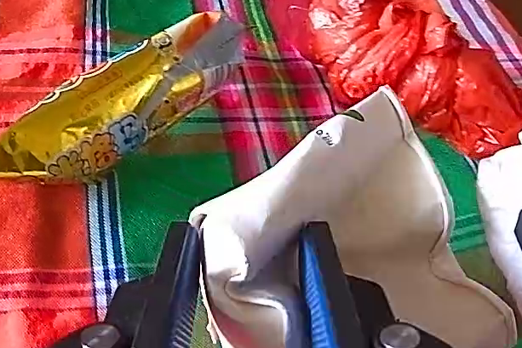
Between the yellow snack wrapper and the image centre, which has the smaller pixel x-coordinate, the centre or the object?
A) the centre B) the object
B) the object
Which image direction, right or left, takes a centred tool toward the yellow snack wrapper?
A) left B) right
A) left
Which way should I slide the crop box to centre the red plastic bag @ (369, 38), right or left?
A) left B) right
B) right
